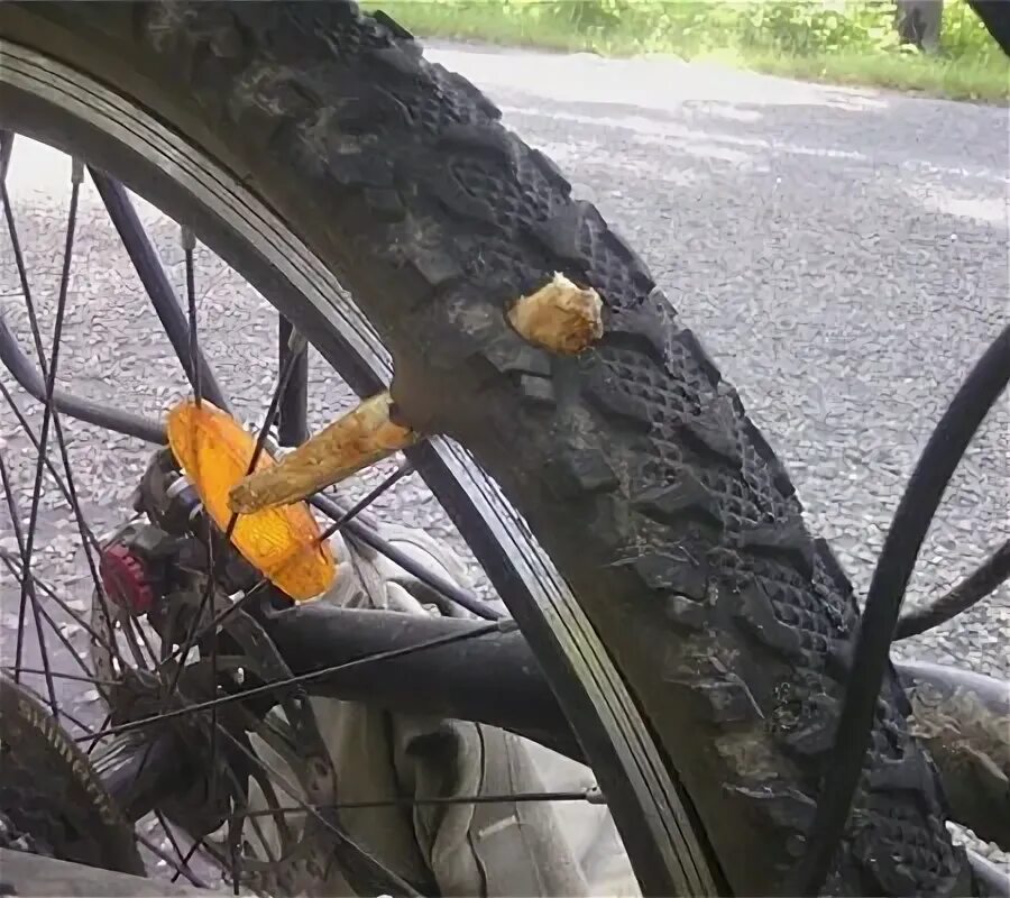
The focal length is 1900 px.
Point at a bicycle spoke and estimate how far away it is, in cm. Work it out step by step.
Pixel: (308, 677)
Edges: (99, 734), (510, 623)
Apparent size = sqrt((510 - 99)^2 + (734 - 623)^2) = 426 px
True size ≈ 15.2 cm
Distance = focal length * true size / apparent size = 1900 * 15.2 / 426 = 67.8 cm
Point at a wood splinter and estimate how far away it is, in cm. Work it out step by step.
Pixel: (324, 458)
Edges: (232, 507), (392, 422)
Apparent size = sqrt((392 - 232)^2 + (507 - 422)^2) = 181 px
True size ≈ 5.4 cm
Distance = focal length * true size / apparent size = 1900 * 5.4 / 181 = 56.7 cm
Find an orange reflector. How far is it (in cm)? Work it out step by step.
Pixel: (258, 530)
Edges: (175, 406), (319, 593)
Apparent size = sqrt((319 - 175)^2 + (593 - 406)^2) = 236 px
True size ≈ 8.6 cm
Distance = focal length * true size / apparent size = 1900 * 8.6 / 236 = 69.2 cm
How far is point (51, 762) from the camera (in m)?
0.68
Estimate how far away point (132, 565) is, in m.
0.75
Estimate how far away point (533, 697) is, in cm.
66.2
